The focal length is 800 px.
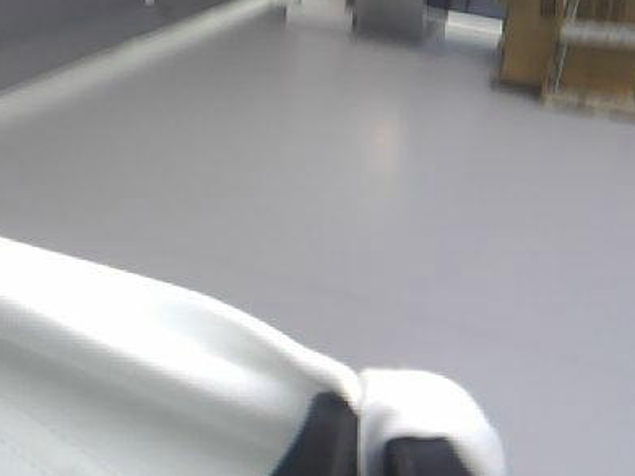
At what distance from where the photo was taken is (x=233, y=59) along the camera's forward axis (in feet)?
15.32

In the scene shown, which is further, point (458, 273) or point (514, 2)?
point (514, 2)

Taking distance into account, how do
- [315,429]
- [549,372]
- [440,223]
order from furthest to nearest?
1. [440,223]
2. [549,372]
3. [315,429]

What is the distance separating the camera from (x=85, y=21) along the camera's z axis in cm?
430.6

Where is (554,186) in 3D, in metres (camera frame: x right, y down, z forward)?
(1.039, -0.228, 3.473)

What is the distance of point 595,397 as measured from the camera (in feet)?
7.06

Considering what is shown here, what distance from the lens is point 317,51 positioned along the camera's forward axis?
5021 mm

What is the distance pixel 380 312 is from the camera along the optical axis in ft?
8.00

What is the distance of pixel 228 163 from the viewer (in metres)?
3.34

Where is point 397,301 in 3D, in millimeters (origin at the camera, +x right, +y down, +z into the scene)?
(250, 199, 2503)

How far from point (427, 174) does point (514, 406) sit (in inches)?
60.58

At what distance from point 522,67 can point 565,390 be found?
2977 mm

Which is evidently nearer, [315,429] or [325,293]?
[315,429]

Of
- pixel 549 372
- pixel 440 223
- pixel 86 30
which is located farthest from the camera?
pixel 86 30

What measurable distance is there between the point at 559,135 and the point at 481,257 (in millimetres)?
1534

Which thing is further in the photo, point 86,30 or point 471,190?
point 86,30

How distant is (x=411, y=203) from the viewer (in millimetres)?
3162

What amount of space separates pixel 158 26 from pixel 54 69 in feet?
3.17

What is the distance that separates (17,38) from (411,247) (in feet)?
7.25

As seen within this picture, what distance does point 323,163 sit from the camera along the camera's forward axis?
343.8 centimetres

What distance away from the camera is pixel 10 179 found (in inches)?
118.41

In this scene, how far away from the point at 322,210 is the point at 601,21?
2384 millimetres

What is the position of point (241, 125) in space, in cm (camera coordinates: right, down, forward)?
(-35.3, -52.1, 374.3)
